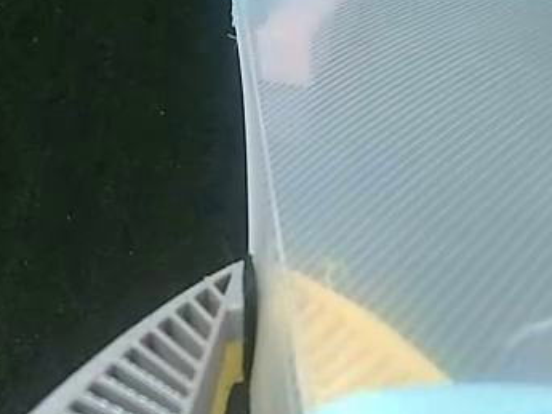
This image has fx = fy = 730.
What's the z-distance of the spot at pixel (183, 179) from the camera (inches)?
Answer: 9.7 inches.
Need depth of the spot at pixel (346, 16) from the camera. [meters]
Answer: 0.243 meters.
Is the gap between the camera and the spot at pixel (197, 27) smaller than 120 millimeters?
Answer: No.
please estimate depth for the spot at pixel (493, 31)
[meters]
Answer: 0.241 meters.
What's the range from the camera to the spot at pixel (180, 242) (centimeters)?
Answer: 24.5 centimeters.
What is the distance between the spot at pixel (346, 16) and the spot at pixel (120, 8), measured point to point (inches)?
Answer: 3.0 inches.
